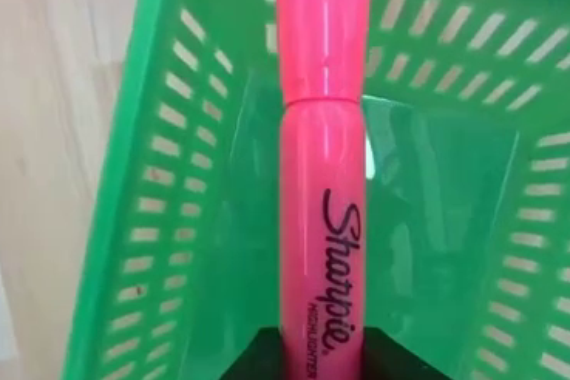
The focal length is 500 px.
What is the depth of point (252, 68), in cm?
14.6
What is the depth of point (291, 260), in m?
0.090
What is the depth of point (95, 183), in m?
0.160
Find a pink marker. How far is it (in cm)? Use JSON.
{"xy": [320, 243], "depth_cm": 8.8}
